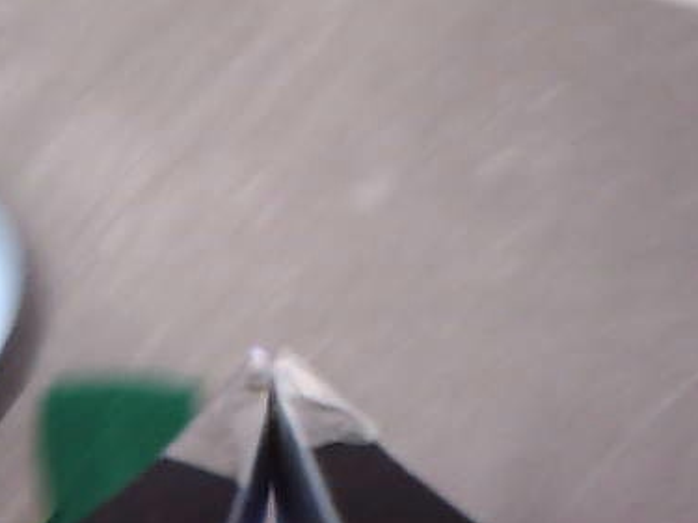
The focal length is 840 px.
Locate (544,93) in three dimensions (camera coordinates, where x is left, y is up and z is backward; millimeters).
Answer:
(-139, 120, -610)

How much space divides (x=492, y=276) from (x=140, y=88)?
0.869 feet

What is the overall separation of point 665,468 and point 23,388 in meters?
0.306

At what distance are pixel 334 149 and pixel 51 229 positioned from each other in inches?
7.29

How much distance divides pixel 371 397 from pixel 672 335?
17.2 centimetres

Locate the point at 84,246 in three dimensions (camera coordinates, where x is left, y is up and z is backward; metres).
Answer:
(0.147, 0.008, -0.456)

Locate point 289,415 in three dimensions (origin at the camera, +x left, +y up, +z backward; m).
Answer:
(0.008, -0.020, -0.108)

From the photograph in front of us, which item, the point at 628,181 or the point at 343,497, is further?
the point at 628,181

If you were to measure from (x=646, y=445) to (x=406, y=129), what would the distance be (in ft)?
0.813

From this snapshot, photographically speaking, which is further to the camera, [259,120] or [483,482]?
[259,120]

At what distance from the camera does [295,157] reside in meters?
0.529

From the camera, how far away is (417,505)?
0.290ft

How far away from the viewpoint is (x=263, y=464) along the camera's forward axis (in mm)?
113

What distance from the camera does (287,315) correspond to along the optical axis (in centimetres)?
44.5

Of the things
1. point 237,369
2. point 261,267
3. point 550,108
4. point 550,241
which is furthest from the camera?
point 550,108

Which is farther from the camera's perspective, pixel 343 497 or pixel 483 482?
pixel 483 482

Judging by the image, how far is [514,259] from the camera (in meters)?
0.495

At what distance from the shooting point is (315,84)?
0.585m

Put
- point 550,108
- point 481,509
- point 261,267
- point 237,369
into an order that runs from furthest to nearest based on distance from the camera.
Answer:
point 550,108 > point 261,267 > point 237,369 > point 481,509

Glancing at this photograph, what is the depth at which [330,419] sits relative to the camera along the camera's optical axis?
0.353 ft

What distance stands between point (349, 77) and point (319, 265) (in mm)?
183

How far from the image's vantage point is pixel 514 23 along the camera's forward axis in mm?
669

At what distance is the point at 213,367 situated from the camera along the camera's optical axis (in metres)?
0.417
